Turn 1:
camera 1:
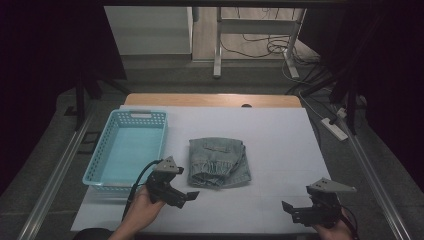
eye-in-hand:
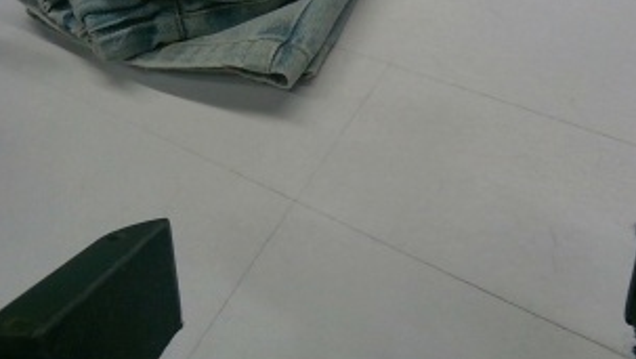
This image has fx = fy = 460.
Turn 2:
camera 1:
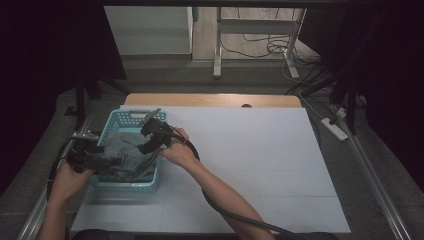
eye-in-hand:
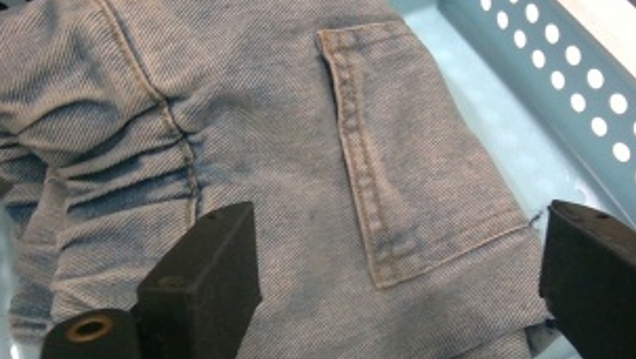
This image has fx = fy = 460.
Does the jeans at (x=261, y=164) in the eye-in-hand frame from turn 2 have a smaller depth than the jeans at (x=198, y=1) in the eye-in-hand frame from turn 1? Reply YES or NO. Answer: YES.
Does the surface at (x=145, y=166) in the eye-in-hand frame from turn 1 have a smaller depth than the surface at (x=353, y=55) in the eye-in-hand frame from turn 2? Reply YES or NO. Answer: NO.
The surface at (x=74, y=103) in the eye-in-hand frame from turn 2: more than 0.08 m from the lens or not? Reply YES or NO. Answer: YES.
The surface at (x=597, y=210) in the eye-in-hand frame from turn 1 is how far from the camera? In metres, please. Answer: ~0.181 m.
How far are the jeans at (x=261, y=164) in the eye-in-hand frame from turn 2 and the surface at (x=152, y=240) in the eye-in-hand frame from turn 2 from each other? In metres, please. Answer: ~0.043 m.
